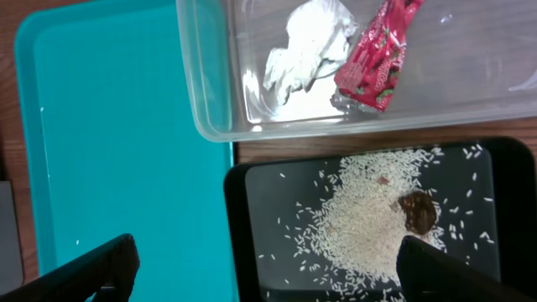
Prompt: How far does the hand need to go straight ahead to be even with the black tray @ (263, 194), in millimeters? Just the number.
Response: 191

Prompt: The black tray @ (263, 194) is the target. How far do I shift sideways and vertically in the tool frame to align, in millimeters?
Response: left 4 and down 105

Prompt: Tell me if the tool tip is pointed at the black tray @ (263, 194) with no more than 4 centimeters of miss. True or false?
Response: False.

